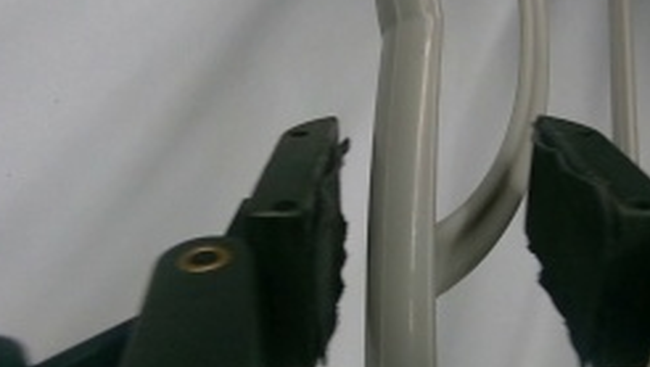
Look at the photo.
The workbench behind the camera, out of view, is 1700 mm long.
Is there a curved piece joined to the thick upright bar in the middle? Yes, there is.
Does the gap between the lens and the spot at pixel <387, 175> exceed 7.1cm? yes
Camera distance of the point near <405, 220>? 9.3cm
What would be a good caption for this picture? A dark gripper's open jaws on either side of a pale, glossy bar against a whitish backdrop.
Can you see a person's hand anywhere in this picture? No, there isn't one.
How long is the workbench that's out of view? 1700 mm
